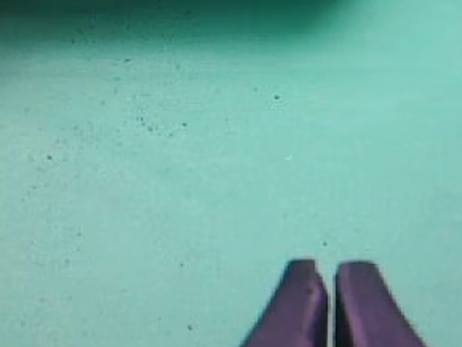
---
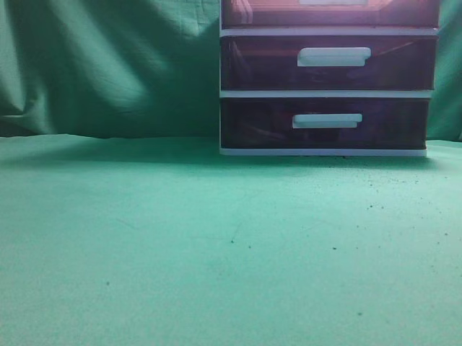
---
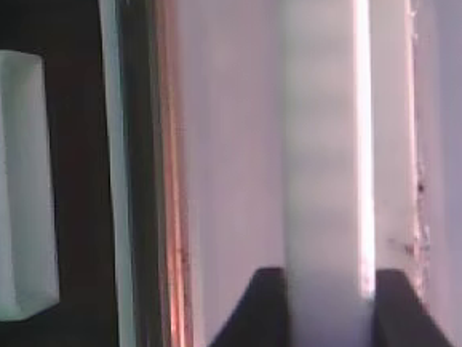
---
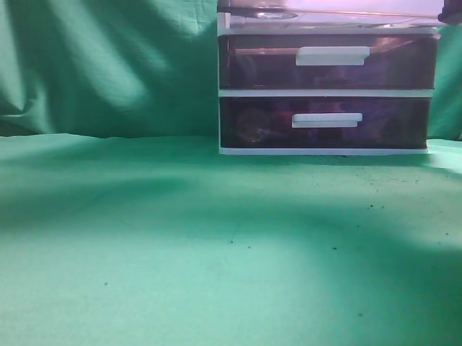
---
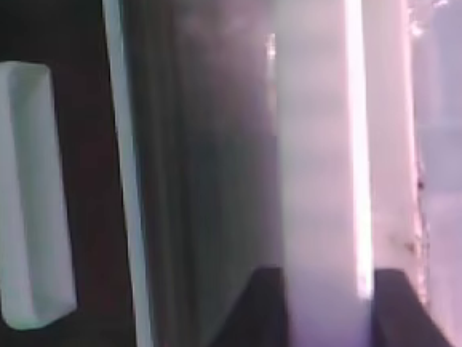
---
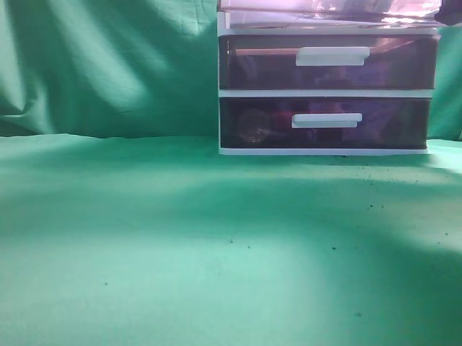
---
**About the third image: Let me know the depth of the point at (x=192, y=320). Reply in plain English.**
The distance from the camera to the point at (x=192, y=320) is 30.4 cm.

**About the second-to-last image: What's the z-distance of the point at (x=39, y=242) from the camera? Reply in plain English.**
The distance between the camera and the point at (x=39, y=242) comes out to 31.4 cm.

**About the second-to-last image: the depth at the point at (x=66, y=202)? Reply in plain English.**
The z-distance from the camera to the point at (x=66, y=202) is 33.5 cm.

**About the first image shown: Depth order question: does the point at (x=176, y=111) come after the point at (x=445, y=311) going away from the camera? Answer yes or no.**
Yes.

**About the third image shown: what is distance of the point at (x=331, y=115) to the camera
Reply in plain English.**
From where the picture was taken, the point at (x=331, y=115) is about 10.0 cm away.

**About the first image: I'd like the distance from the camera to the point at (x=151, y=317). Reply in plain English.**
Measured from the camera, the point at (x=151, y=317) is 27.4 cm away.

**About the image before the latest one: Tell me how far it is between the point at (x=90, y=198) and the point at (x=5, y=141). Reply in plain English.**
Straight-line distance, the point at (x=90, y=198) to the point at (x=5, y=141): 4.2 cm.

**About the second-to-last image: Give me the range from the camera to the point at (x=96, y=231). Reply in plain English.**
The point at (x=96, y=231) has a depth from the camera of 33.0 cm.

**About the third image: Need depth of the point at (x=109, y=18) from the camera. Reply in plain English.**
From the lens, the point at (x=109, y=18) is about 32.7 cm away.

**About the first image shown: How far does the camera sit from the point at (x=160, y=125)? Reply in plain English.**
Measured from the camera, the point at (x=160, y=125) is 34.7 cm away.

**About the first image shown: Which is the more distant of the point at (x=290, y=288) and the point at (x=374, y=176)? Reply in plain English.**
Checking the point at (x=290, y=288) against the point at (x=374, y=176), the farther from the camera turns out to be the point at (x=374, y=176).

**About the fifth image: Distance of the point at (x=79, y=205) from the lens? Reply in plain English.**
The camera is separated from the point at (x=79, y=205) by 33.3 cm.

